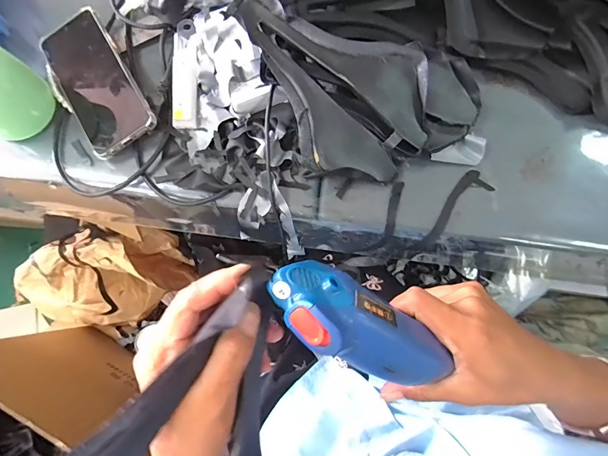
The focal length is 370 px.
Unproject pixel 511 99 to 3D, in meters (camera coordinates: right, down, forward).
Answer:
(0.255, -0.159, 0.452)

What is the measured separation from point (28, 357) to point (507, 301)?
4.008 feet

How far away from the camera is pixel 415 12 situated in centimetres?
47.0

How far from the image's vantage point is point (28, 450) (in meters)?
0.631

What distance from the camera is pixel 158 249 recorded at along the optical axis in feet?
3.271

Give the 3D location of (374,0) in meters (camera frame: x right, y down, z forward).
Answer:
(0.090, -0.289, 0.467)

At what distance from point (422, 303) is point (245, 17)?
319 millimetres

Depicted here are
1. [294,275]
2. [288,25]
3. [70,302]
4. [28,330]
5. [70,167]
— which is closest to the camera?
[294,275]

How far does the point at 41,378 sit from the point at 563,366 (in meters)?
0.873

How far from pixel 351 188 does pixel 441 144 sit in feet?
0.375

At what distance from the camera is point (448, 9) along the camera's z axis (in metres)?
0.418

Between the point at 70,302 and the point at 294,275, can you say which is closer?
the point at 294,275

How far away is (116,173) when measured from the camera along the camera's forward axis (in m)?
0.419

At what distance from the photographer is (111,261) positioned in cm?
86.2

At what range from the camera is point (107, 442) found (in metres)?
0.169

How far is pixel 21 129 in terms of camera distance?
16.53 inches

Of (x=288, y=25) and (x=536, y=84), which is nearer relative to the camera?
(x=288, y=25)

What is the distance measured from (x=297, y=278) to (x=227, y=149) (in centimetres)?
24.9

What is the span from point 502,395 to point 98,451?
22.9 centimetres

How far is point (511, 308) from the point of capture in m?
1.082

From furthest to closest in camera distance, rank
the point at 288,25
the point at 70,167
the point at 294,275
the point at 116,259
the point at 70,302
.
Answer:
the point at 70,302 > the point at 116,259 > the point at 70,167 > the point at 288,25 > the point at 294,275

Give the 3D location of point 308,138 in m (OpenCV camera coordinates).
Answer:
(0.004, -0.092, 0.375)

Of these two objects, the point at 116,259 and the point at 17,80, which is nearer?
the point at 17,80
